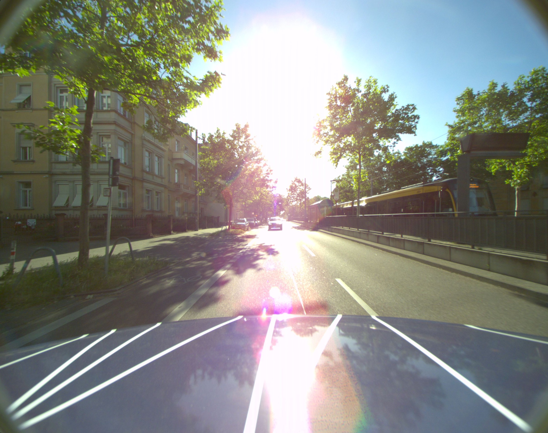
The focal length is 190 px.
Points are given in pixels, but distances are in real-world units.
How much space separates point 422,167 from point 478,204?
32.8 meters

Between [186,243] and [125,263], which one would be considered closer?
[125,263]

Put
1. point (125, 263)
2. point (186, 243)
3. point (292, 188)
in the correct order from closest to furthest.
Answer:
1. point (125, 263)
2. point (186, 243)
3. point (292, 188)

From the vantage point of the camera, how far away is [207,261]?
25.7 ft

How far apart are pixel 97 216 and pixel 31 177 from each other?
600 centimetres

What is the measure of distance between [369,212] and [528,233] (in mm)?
20064

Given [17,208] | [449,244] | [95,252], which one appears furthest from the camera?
[17,208]

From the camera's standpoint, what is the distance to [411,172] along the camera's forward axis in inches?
1499

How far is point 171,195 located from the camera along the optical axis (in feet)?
82.4

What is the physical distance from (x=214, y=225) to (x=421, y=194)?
87.3ft

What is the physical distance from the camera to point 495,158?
5.66 metres

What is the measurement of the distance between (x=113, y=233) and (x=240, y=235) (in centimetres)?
972

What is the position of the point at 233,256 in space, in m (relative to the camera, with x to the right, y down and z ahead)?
(-1.89, 1.73, 8.74)

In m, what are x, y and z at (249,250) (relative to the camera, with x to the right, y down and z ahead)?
(-1.39, 1.70, 10.31)

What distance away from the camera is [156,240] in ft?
46.5

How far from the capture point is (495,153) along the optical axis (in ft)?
18.4

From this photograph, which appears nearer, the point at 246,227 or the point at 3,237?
the point at 3,237

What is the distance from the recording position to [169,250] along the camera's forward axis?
10385 mm

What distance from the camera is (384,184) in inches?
1922

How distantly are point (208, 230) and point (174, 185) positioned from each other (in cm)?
757

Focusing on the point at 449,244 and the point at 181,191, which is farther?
the point at 181,191

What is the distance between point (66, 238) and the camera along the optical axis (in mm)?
14048

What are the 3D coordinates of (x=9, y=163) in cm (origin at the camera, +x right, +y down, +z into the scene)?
(-2151, -442, 1559)
